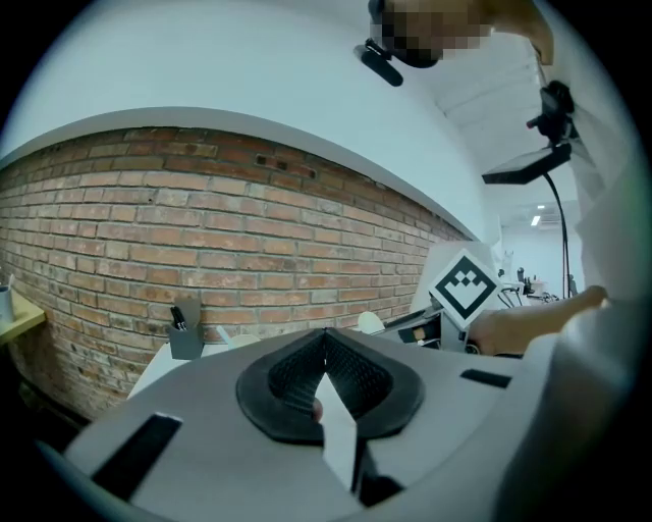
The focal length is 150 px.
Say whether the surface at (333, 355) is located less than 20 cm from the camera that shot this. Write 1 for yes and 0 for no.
1
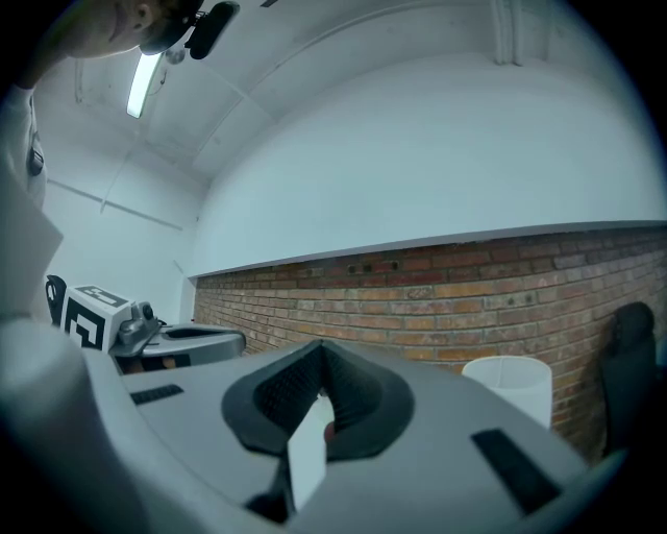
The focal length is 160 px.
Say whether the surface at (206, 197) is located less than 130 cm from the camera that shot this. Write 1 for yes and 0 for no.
0
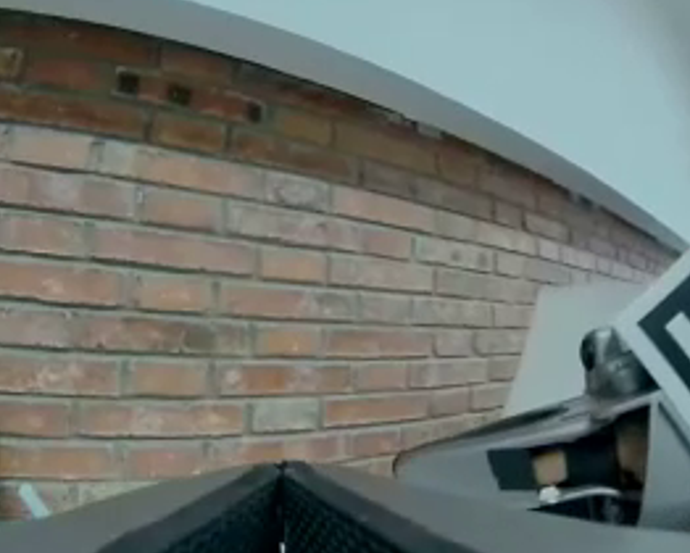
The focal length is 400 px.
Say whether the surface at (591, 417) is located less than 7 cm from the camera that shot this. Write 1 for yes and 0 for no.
0
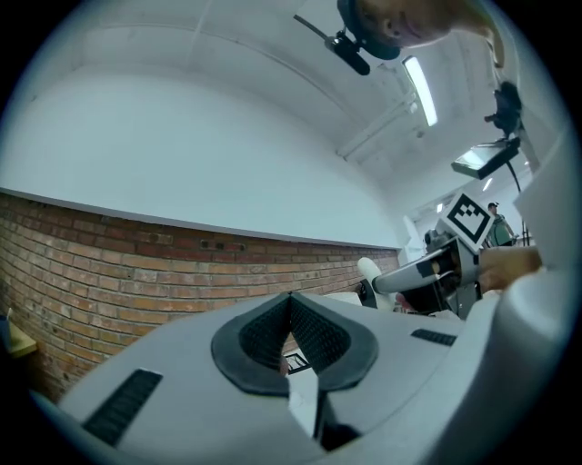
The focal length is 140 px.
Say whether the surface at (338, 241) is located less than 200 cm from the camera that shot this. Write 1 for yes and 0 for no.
1
